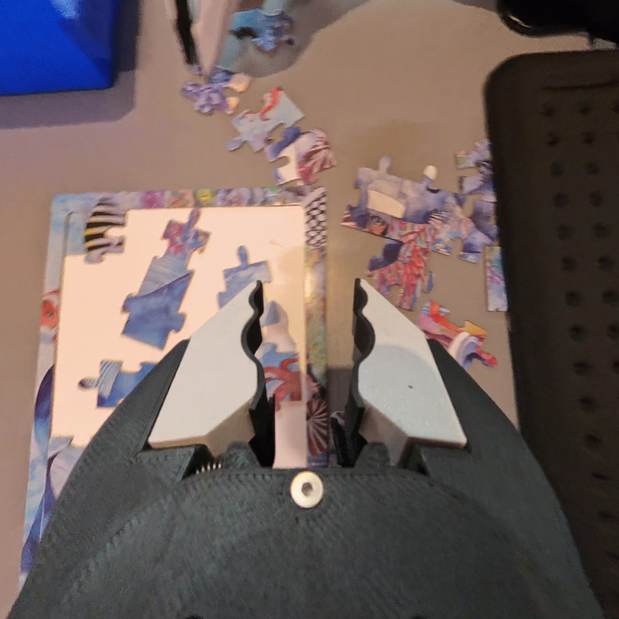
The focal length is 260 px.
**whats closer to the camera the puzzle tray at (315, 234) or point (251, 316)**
point (251, 316)

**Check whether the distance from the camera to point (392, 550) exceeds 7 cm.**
No

